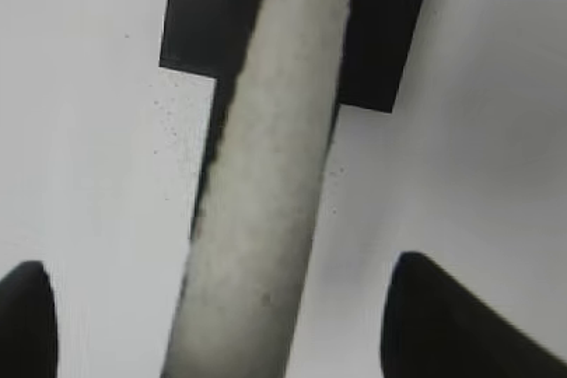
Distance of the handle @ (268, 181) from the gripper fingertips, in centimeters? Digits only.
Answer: 3.9
